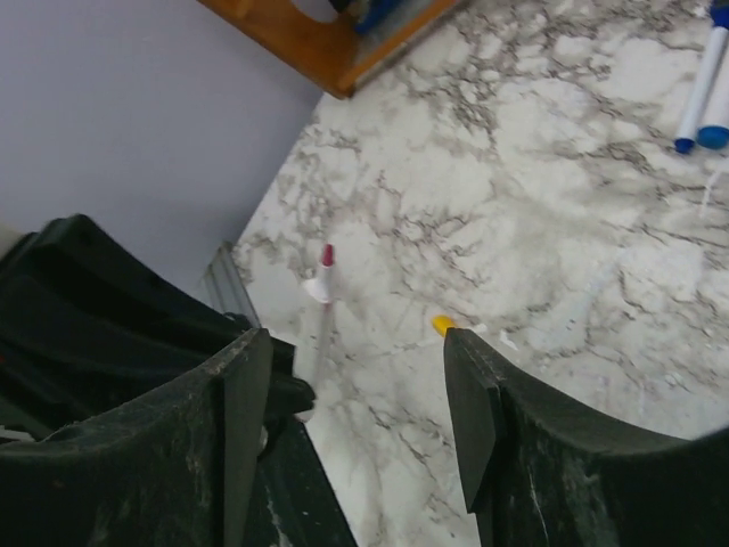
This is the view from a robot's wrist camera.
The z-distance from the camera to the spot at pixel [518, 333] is 11.7 in.
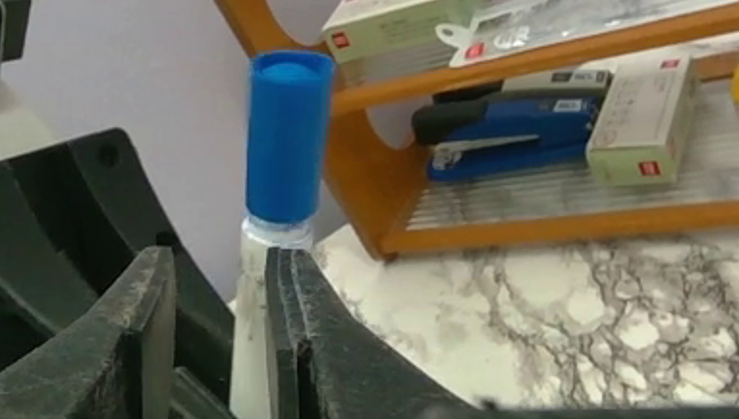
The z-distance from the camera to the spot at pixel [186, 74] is 27.7 in.
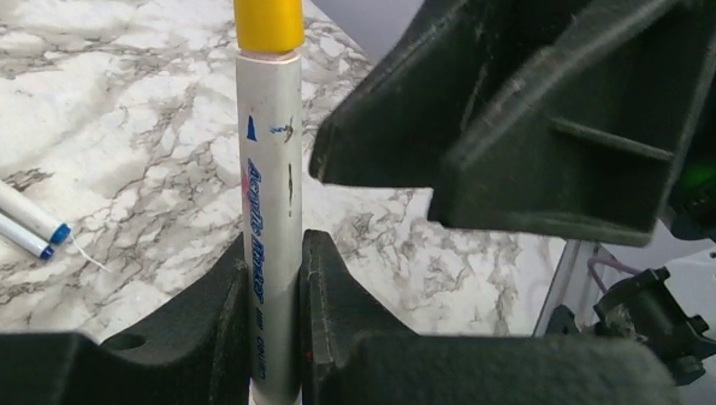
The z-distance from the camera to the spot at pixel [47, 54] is 16.6 in.
